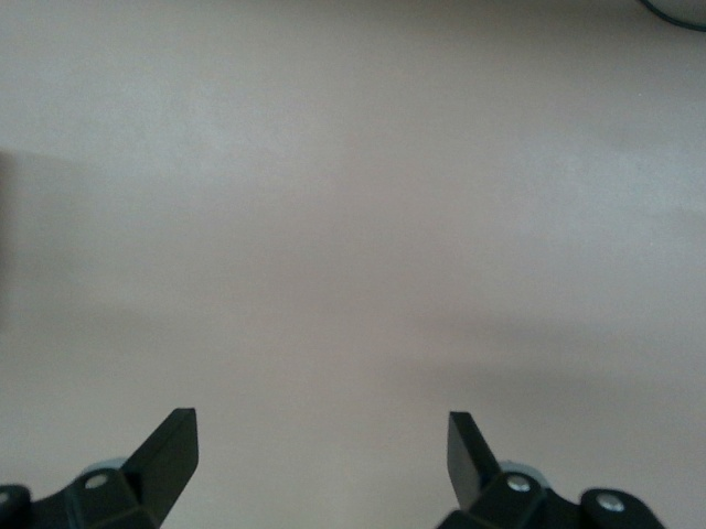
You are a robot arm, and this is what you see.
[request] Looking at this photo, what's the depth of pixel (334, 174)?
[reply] Approx. 55.6 centimetres
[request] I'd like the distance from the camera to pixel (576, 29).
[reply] Approx. 52.8 centimetres
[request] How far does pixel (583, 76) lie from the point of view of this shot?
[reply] Approx. 53.5 centimetres
